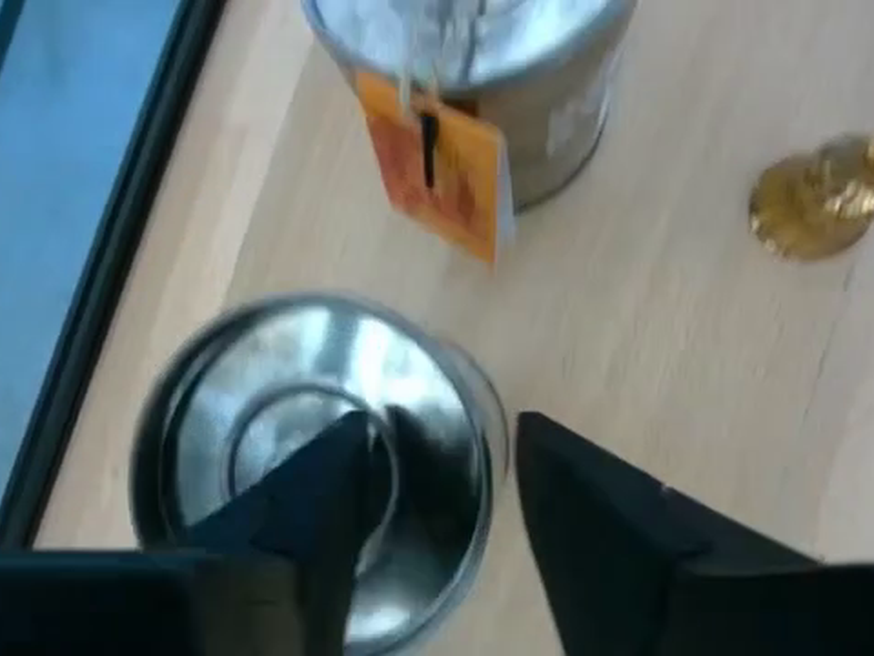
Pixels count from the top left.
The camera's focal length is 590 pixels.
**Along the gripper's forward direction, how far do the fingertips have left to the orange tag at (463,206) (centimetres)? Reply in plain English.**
In the pointing direction, the distance still to close between the jaws and the orange tag at (463,206) is 4.3 cm.

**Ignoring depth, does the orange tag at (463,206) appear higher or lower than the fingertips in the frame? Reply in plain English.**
In the frame, the orange tag at (463,206) appears higher than the fingertips.

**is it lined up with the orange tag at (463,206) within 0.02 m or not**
no

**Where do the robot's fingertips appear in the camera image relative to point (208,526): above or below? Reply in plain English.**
The robot's fingertips appear above point (208,526) in the camera image.

